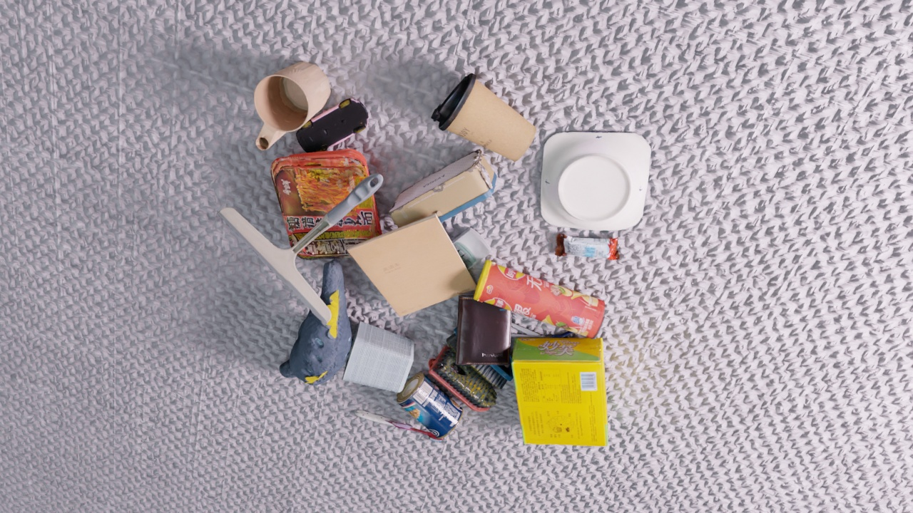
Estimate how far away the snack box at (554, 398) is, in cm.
117.5
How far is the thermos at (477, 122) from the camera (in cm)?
96.2
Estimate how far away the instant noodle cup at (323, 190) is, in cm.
107.2
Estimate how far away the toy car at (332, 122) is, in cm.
103.3
